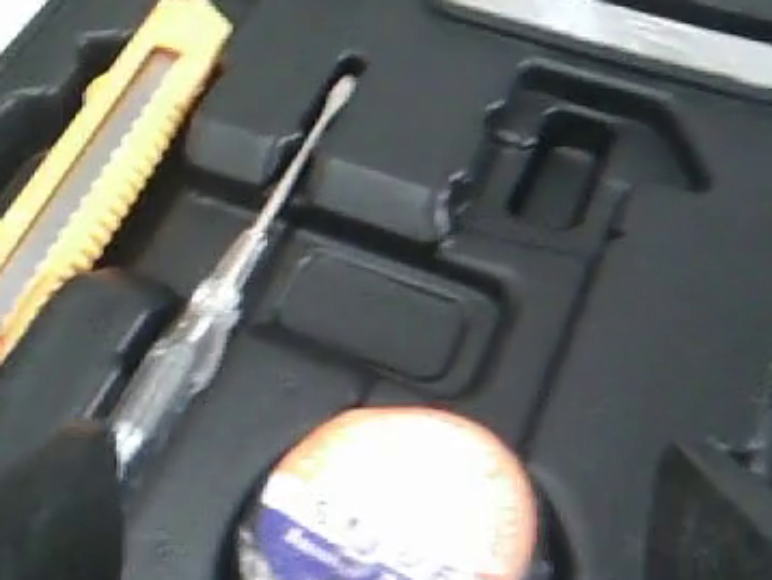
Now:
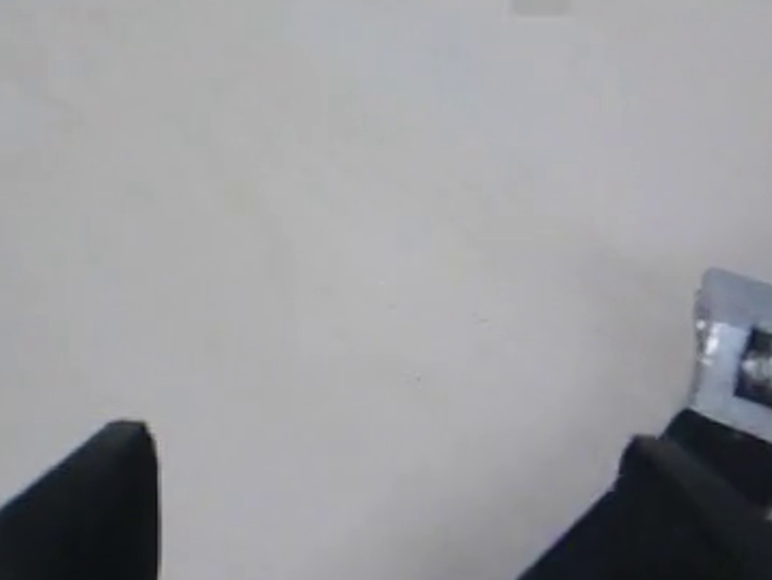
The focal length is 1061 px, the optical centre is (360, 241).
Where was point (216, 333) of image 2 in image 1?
out of view
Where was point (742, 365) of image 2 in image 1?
out of view
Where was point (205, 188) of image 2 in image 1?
out of view
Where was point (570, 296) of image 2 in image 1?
out of view
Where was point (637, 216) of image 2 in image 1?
out of view
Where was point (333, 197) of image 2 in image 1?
out of view
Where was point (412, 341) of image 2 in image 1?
out of view
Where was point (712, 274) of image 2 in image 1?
out of view
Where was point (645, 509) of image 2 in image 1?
on the gripper
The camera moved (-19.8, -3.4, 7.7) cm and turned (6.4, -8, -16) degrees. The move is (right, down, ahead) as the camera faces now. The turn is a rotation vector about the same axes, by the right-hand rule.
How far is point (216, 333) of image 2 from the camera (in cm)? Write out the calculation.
Match in image 1: out of view, so can't triangulate
Estimated depth ≈ 21.3 cm
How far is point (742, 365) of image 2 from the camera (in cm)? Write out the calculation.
Match in image 1: out of view, so can't triangulate
Estimated depth ≈ 20.2 cm
